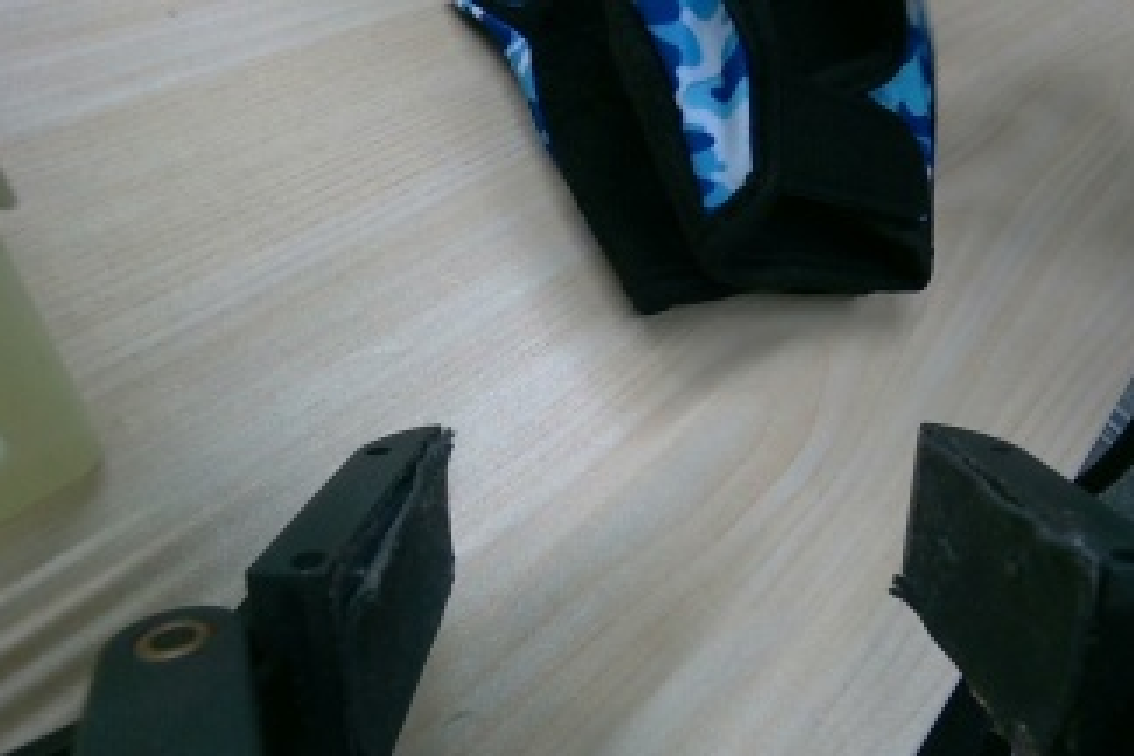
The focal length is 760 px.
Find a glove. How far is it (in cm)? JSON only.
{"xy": [757, 141], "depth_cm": 14.0}
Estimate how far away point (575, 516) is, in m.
0.13
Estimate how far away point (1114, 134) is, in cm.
26.3
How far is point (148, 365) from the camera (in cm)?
12.4
